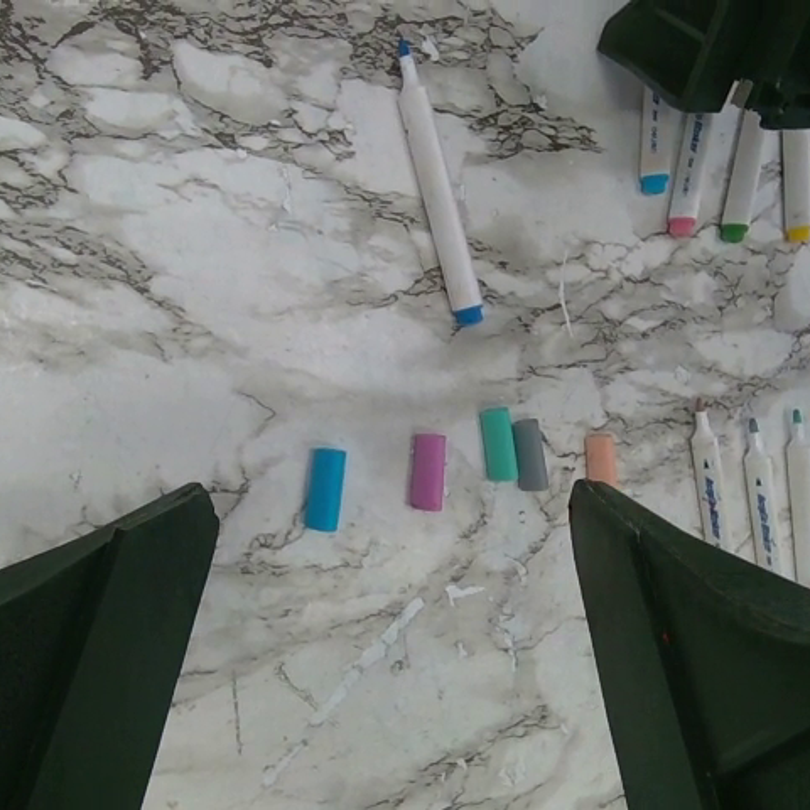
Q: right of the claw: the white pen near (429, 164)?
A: yes
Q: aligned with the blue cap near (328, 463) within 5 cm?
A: no
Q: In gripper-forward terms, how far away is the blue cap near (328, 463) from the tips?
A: It's 6.4 cm.
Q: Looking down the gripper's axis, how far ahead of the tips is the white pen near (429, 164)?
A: Still 16.3 cm.
